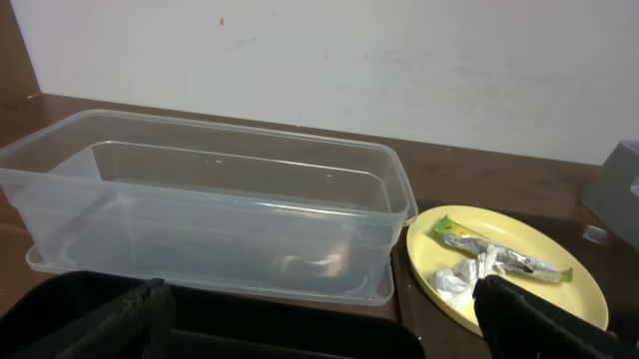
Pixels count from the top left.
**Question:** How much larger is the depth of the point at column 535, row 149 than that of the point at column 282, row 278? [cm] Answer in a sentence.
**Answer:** The point at column 535, row 149 is farther by 33.3 centimetres.

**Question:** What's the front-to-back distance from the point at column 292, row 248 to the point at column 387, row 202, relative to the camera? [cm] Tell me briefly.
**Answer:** Just about 4.2 centimetres.

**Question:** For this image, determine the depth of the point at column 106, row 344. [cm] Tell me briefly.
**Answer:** Close to 6.7 centimetres.

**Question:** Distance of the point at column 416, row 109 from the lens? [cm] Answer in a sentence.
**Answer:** The camera is 57.9 centimetres from the point at column 416, row 109.

